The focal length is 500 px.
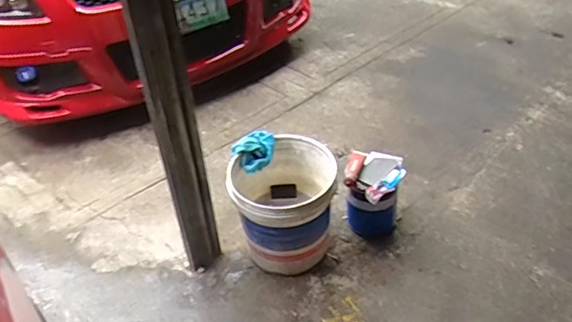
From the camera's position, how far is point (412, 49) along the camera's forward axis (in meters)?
2.749

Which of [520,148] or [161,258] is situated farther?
[520,148]

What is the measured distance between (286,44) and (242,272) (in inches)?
56.35

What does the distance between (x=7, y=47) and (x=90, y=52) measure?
0.313 meters

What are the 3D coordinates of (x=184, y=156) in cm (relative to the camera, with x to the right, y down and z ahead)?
(-26.3, -1.3, 129.1)

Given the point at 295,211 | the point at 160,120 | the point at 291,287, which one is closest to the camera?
the point at 160,120

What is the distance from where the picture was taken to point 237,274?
155.0 centimetres

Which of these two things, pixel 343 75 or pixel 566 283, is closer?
pixel 566 283

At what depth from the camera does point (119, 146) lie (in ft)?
6.819

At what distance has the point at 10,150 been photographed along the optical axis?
2.127 metres

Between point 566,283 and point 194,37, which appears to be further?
point 194,37

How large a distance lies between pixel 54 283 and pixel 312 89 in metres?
1.406

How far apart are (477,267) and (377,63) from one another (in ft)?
4.976

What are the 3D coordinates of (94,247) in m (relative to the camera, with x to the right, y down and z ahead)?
(-0.632, 0.287, 1.642)

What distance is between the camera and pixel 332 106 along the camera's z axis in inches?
88.89

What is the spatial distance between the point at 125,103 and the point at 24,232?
64.3 cm

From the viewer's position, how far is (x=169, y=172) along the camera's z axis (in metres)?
1.292

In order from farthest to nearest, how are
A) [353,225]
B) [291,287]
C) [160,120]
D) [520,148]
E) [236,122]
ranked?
[236,122], [520,148], [353,225], [291,287], [160,120]

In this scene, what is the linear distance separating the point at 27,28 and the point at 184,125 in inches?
42.34

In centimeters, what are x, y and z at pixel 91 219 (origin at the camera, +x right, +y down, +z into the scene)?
(-68.7, 20.7, 175.0)

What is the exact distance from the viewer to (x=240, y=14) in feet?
7.087

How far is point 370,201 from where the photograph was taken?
4.746 feet

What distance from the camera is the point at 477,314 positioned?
140.1cm
